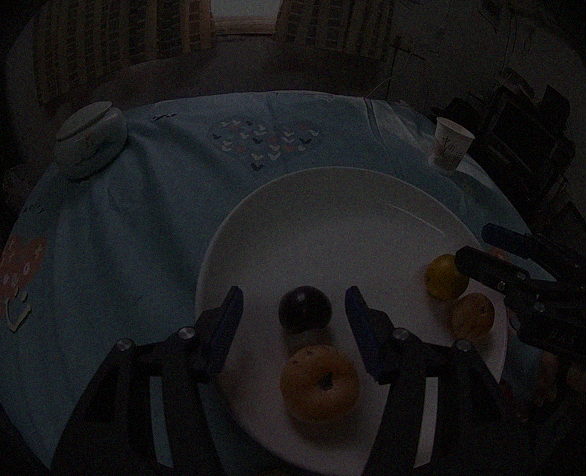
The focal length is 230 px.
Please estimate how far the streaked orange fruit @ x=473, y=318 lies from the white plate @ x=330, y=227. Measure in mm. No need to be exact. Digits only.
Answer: 147
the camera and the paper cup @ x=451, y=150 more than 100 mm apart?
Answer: yes
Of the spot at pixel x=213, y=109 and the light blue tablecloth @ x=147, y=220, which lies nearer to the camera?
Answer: light blue tablecloth @ x=147, y=220
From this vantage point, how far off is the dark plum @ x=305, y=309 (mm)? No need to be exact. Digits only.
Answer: 124
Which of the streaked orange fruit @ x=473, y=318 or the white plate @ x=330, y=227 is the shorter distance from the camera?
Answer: streaked orange fruit
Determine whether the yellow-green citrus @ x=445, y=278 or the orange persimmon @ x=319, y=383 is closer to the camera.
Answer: orange persimmon
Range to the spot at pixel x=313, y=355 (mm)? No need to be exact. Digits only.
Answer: 102
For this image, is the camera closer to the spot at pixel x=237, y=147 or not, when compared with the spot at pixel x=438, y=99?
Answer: yes
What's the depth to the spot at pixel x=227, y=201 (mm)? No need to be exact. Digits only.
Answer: 215
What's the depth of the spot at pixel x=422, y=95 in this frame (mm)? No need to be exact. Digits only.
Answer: 890
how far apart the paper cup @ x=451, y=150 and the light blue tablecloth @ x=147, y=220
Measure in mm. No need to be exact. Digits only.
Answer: 417
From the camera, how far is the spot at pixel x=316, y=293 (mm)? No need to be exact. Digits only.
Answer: 131
